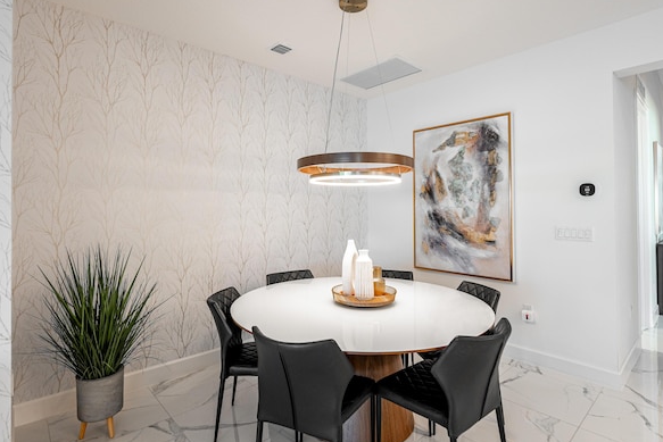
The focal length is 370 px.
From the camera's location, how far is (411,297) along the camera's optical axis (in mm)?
2523

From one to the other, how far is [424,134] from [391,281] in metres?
1.69

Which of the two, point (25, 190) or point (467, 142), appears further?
point (467, 142)

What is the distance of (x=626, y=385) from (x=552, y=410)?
0.81 m

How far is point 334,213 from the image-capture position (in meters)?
4.18

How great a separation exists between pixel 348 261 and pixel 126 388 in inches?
75.6

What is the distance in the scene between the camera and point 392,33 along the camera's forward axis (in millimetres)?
2846

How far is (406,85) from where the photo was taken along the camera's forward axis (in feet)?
13.2

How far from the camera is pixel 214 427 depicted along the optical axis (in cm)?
228

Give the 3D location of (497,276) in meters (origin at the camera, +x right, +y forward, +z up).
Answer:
(1.50, 3.33, -0.50)

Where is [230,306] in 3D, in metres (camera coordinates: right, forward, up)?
(-0.67, 2.50, -0.57)

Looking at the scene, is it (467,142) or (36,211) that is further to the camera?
(467,142)

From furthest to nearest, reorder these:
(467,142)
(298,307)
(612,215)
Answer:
(467,142), (612,215), (298,307)

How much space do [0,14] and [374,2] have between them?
6.29ft

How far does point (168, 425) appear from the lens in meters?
2.32

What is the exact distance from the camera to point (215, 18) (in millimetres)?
2677

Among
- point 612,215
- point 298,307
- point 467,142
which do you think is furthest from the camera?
point 467,142

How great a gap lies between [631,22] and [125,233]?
3.94 m

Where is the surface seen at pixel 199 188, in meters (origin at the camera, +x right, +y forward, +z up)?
(-1.10, 3.15, 0.27)

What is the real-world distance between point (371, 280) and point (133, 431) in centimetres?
170

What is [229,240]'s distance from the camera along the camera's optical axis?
10.9 feet

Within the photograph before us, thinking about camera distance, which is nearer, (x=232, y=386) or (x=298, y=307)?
(x=298, y=307)

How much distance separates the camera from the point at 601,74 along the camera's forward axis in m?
2.76
